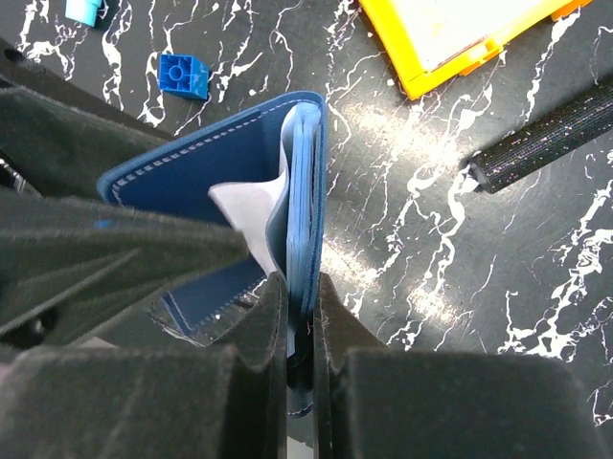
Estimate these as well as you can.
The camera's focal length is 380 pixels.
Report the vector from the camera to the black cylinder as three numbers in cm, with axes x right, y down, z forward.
22.7, -9.2, 31.3
